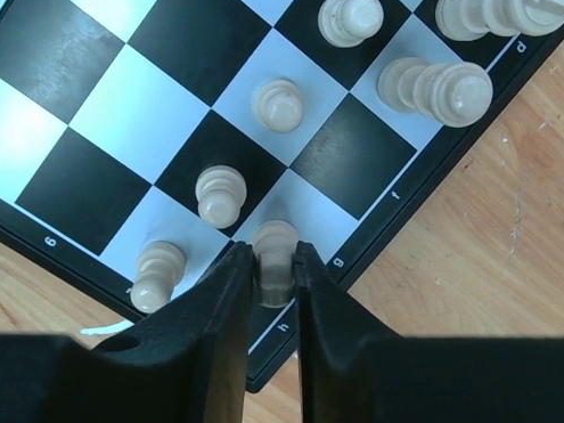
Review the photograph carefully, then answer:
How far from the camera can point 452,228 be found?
19.4cm

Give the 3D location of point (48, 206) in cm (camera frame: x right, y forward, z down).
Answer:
(-7.6, 16.1, -0.2)

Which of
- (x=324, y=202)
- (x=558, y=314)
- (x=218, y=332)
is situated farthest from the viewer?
(x=558, y=314)

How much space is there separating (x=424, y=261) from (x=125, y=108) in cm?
12.7

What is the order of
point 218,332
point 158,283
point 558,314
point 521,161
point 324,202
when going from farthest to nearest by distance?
point 558,314 > point 521,161 > point 324,202 > point 158,283 > point 218,332

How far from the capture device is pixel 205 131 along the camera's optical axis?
6.18 inches

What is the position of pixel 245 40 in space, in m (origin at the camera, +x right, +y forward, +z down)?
(-0.011, 0.149, -0.053)

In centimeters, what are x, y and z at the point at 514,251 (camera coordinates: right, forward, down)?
(9.6, 20.0, 1.6)

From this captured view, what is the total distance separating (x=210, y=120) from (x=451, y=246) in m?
0.109

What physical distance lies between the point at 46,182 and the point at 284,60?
3.37 inches

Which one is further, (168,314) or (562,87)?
(562,87)

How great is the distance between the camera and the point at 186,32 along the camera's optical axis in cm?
14.7

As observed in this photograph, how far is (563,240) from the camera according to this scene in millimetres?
201

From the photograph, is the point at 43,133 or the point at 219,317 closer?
the point at 219,317

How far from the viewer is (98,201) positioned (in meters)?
0.161

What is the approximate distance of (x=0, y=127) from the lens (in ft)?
0.496

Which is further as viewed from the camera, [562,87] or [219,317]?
[562,87]

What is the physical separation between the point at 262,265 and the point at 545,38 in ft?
0.392

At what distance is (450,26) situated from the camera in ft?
0.483

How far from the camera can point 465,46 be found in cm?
15.6

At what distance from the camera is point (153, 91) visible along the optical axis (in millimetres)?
152

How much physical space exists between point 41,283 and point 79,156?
59mm

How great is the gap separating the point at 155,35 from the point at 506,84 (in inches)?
4.55
